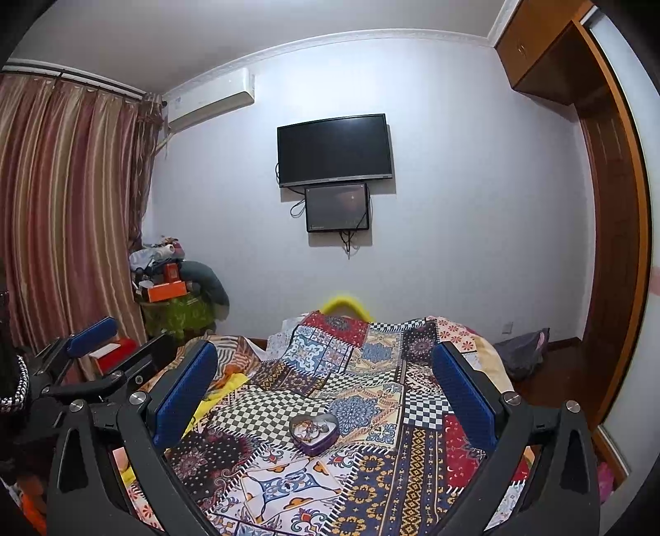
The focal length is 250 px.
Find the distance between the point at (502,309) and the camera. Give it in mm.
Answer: 1445 mm or so.
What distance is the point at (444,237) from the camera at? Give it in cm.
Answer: 147.0 cm or so.
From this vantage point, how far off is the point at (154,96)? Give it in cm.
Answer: Estimated at 160.5 cm.
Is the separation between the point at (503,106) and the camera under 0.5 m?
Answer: No
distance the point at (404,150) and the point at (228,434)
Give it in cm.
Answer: 167.1 cm or so.
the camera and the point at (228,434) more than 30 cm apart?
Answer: Yes
